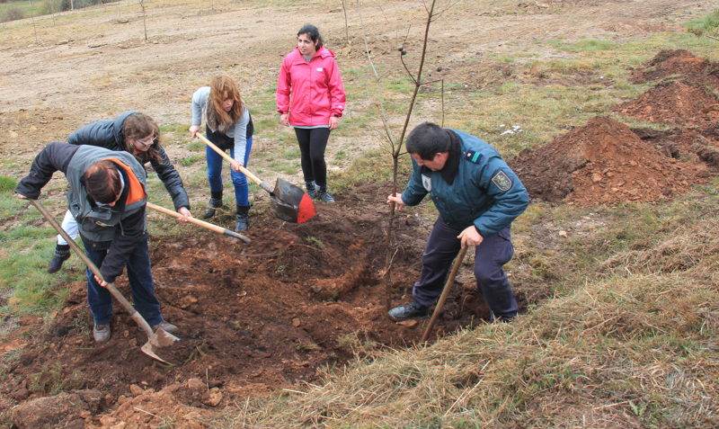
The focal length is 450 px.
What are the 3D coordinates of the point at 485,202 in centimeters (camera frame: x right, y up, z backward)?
(84, 8, -296)

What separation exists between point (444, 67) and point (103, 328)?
35.2 ft

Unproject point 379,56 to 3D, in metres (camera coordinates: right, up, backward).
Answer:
(0.61, 4.77, -13.50)

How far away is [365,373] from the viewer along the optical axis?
8.75 ft

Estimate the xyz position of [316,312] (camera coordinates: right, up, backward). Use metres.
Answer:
(-0.35, -0.79, -3.63)

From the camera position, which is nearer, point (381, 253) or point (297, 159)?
point (381, 253)

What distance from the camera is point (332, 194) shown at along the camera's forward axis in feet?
18.4

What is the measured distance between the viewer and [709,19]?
14.5 m

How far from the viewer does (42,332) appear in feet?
10.7

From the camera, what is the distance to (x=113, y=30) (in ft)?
63.2

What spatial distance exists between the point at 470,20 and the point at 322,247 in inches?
659

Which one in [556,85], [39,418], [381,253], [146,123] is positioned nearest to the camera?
[39,418]

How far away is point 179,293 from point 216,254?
68 cm

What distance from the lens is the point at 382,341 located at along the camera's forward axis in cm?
338

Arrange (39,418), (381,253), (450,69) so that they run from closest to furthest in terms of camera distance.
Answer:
(39,418), (381,253), (450,69)

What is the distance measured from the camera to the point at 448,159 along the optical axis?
2814 millimetres

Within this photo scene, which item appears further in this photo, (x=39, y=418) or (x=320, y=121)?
(x=320, y=121)

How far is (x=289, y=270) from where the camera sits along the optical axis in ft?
13.5

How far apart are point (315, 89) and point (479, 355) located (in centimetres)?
333

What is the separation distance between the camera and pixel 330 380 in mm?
2736

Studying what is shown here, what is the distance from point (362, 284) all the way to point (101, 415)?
2252mm

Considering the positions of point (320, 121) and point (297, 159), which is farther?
point (297, 159)

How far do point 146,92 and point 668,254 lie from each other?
10486 millimetres
